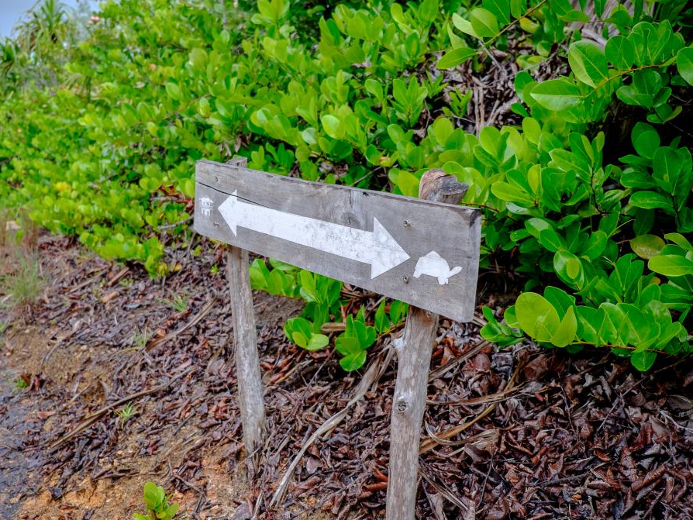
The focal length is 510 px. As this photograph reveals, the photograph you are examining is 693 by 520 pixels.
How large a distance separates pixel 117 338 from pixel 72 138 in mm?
3771

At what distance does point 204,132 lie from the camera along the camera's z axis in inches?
149

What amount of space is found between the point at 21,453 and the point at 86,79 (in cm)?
568

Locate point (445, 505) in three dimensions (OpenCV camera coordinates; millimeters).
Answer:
(339, 843, 1757)

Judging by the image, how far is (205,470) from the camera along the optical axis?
234 centimetres

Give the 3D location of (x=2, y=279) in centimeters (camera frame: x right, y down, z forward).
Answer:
(-357, 20, 520)

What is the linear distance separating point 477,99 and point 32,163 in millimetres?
6288

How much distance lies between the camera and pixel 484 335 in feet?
5.74

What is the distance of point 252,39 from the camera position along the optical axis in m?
3.78

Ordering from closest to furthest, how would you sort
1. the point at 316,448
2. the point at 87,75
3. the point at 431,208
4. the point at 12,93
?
the point at 431,208
the point at 316,448
the point at 87,75
the point at 12,93

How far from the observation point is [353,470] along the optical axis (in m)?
1.99

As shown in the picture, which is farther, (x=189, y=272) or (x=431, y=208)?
(x=189, y=272)

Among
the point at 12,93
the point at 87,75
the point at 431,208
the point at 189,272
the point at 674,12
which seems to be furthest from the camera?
the point at 12,93

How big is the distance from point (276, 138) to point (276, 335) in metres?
1.09

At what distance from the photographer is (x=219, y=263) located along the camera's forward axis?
364 centimetres

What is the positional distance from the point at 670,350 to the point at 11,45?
1246 cm

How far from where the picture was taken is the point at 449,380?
213 cm

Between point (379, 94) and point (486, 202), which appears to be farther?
point (379, 94)

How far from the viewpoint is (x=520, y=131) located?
2.45 m

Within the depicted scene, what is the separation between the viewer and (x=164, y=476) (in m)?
2.38

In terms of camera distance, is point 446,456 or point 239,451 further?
point 239,451

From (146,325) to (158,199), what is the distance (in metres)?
1.16

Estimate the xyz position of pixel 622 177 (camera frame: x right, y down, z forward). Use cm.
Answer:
(89, -27, 165)
